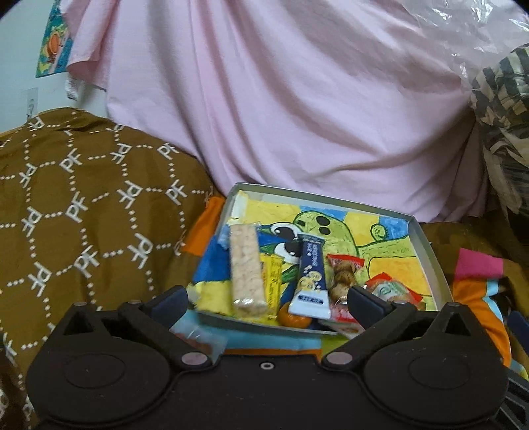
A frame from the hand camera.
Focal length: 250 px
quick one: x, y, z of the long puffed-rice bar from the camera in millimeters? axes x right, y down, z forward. (-24, 50, 277)
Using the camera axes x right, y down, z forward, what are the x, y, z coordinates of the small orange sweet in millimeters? (27, 99, 254)
